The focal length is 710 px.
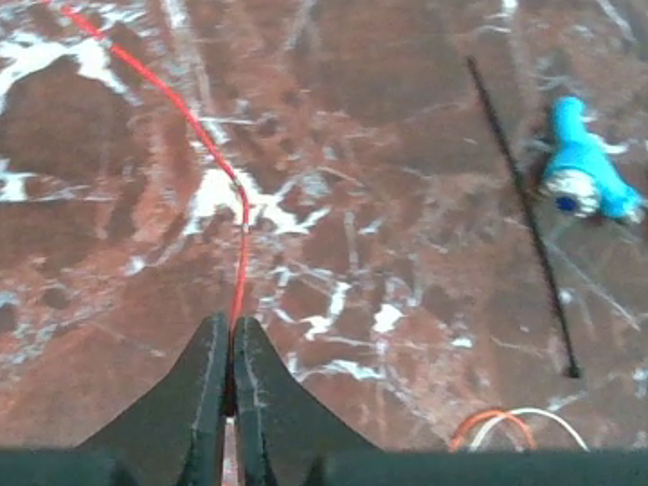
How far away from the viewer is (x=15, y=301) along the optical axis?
0.310 meters

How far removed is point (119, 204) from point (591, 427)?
1.289ft

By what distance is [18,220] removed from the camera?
1.028 ft

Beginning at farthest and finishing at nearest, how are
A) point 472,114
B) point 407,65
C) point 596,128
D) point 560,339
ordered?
point 596,128 → point 560,339 → point 472,114 → point 407,65

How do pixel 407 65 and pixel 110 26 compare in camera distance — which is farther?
pixel 407 65

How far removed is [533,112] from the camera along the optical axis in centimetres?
53.7

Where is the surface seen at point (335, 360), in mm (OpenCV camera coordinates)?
(6, 68, 414)

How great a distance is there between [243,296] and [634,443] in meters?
0.368

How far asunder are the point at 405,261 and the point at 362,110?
9.8 cm

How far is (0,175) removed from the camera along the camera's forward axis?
1.017 feet

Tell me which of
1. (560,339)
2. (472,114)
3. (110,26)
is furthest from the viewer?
(560,339)

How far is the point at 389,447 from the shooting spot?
433mm

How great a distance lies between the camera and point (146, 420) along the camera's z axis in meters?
0.089

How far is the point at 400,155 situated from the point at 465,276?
9.3 centimetres

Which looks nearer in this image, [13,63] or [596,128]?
[13,63]

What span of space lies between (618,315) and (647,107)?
0.182 meters

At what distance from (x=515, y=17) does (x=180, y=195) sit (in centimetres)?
30.7

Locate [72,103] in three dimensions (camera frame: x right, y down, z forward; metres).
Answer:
(-0.123, -0.069, 0.333)

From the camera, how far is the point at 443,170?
478 mm

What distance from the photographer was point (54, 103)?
328mm

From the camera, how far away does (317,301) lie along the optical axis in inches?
16.14

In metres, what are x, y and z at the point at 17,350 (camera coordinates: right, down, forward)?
(-0.141, 0.049, 0.309)

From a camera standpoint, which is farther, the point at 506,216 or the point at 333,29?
the point at 506,216
